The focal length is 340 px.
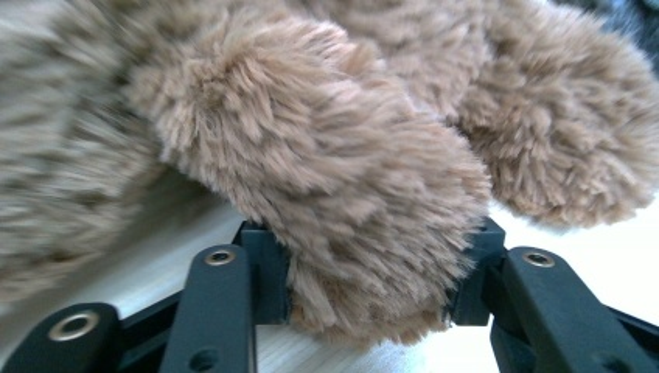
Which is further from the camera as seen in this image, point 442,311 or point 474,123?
point 474,123

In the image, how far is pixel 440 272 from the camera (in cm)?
7.7

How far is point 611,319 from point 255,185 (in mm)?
70

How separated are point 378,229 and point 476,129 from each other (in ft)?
0.219

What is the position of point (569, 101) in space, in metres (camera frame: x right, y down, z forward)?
(0.086, -0.030, 0.119)

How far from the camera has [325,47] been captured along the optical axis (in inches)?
3.13

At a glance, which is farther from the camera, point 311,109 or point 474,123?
point 474,123

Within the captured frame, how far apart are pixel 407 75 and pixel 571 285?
0.228 ft

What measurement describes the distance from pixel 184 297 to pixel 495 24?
114 millimetres

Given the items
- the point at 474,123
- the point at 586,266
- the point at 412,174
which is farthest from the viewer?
the point at 586,266

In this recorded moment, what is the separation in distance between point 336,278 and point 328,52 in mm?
53

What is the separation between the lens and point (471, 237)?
0.246 feet

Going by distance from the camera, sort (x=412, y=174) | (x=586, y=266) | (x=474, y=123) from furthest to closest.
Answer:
1. (x=586, y=266)
2. (x=474, y=123)
3. (x=412, y=174)

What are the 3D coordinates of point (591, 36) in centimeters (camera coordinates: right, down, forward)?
(9.4, -5.4, 11.9)

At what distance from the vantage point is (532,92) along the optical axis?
0.114 m

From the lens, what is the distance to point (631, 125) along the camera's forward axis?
11.7 centimetres

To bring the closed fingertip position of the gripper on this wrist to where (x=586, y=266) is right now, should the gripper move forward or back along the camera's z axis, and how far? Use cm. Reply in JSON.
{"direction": "forward", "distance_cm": 2.5}

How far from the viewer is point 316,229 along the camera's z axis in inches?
2.95

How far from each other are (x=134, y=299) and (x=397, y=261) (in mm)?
88

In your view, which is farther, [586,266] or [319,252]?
[586,266]

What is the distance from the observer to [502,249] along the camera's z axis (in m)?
0.075

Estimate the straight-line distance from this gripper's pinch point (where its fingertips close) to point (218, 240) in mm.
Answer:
48

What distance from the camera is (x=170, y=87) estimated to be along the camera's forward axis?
83 millimetres

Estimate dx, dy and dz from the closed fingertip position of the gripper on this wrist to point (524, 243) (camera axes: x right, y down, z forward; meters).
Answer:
(0.072, 0.016, 0.027)

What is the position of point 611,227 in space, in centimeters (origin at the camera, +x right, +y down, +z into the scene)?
(12.7, 1.8, 15.1)

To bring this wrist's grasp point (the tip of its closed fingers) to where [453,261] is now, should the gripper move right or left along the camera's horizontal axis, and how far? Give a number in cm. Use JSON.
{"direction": "right", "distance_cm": 1.8}

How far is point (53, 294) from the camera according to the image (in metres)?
0.094
